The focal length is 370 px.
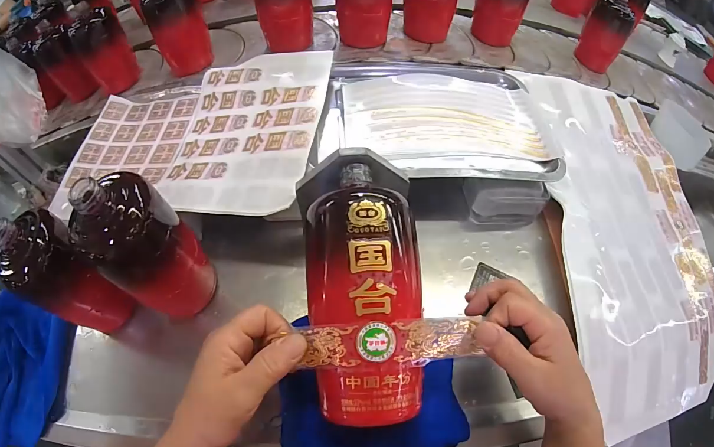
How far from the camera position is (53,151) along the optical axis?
0.46 meters

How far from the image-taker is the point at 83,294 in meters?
0.27

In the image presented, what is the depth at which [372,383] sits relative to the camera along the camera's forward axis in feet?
0.70

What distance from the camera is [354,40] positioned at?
1.710ft

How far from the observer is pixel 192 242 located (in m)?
0.31

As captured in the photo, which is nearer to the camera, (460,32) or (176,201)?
(176,201)

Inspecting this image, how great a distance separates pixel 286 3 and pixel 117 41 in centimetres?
27.3

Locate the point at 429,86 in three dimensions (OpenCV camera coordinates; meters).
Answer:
(0.095, -0.181, 0.445)

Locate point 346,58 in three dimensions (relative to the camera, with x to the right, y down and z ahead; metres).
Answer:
(-0.011, -0.252, 0.511)

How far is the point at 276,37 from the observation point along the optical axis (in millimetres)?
505

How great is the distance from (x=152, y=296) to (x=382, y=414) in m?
0.22

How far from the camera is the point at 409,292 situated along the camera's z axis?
9.94 inches

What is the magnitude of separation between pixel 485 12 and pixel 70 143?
715 millimetres

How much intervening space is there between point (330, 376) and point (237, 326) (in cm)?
7.2

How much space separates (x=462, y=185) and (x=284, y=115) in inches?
8.67

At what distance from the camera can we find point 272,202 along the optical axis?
0.32 metres

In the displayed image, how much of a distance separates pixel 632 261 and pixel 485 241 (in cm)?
22.5

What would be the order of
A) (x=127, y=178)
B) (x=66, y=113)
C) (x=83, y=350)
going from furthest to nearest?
(x=66, y=113) → (x=83, y=350) → (x=127, y=178)

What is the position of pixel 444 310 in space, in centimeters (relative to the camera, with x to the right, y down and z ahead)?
(8.7, 8.3, 34.5)

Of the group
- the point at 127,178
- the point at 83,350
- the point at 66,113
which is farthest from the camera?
the point at 66,113

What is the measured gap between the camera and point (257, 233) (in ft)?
1.27

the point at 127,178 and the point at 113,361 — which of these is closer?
the point at 127,178
